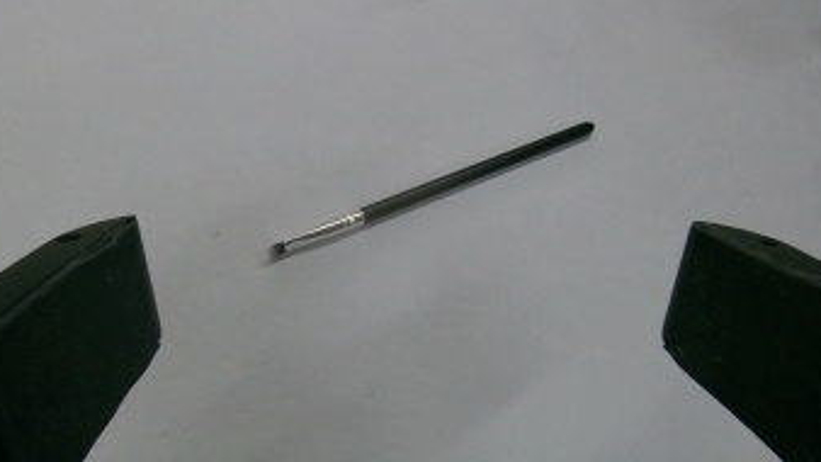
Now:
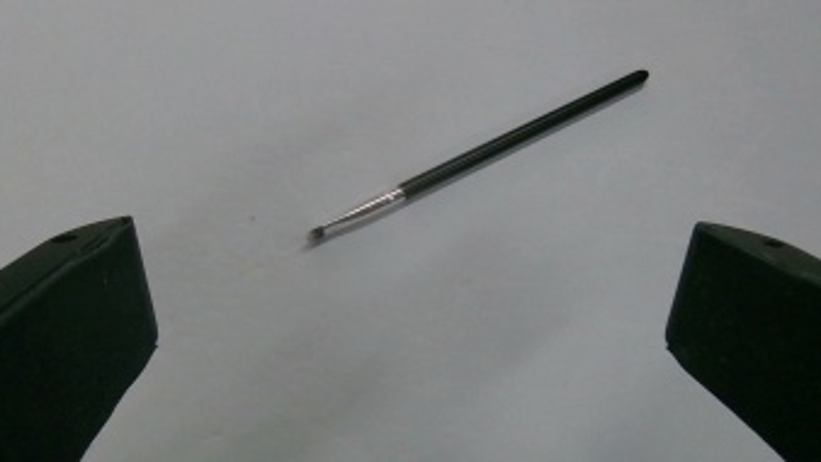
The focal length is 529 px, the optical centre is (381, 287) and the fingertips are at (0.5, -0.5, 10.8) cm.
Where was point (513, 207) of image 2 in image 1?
[469, 236]
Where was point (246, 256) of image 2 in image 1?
[208, 267]
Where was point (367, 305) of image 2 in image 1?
[324, 318]
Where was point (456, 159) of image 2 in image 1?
[416, 188]
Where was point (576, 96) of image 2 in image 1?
[529, 140]
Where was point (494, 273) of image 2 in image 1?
[449, 294]
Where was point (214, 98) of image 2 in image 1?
[190, 122]
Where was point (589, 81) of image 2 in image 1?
[538, 129]
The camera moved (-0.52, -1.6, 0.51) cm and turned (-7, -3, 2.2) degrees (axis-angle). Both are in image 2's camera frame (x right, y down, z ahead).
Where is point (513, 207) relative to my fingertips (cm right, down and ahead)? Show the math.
Match in image 1: (469, 236)
Lens distortion: small
With the camera's turn undone = (469, 236) rotated by (7, 3, -2.2) degrees = (496, 165)
Parallax in y = 165 - 207 = -42 px
Pixels from centre = 165 - 287 = -122 px
Depth = (focal length * move down - pixels from centre * move ahead) / parallax = (529 * (-1.6) - (-122) * 0.51) / (-42) = (-846.4 - (-62.22)) / (-42) = -784.18 / (-42) = 18.7 cm
Right of the camera = (x - centre x) * depth / focal length = (513 - 381) * 18.7 / 529 = 4.7 cm
Down from the camera = (y - centre y) * depth / focal length = (207 - 287) * 18.7 / 529 = -2.8 cm
From the fingertips = (right, down, depth) - fingertips = (4.7, -2.8, 18.7) - (0.5, -0.5, 10.8) = (4.2, -2.3, 7.9) cm
If I closed now, would that point be between the fingertips? no
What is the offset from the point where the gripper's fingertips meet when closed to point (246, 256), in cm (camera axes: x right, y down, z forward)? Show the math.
Match in image 1: (208, 267)
Lens distortion: small
With the camera's turn undone = (208, 267) rotated by (7, 3, -2.2) degrees = (235, 209)
Parallax in y = 209 - 256 = -47 px
Pixels from centre = 209 - 287 = -78 px
Depth = (focal length * move down - pixels from centre * move ahead) / parallax = (529 * (-1.6) - (-78) * 0.51) / (-47) = (-846.4 - (-39.78)) / (-47) = -806.62 / (-47) = 17.2 cm
Right of the camera = (x - centre x) * depth / focal length = (246 - 381) * 17.2 / 529 = -4.4 cm
Down from the camera = (y - centre y) * depth / focal length = (256 - 287) * 17.2 / 529 = -1.0 cm
From the fingertips = (right, down, depth) - fingertips = (-4.4, -1.0, 17.2) - (0.5, -0.5, 10.8) = (-4.9, -0.5, 6.4) cm
If I closed now, would that point be between the fingertips? no
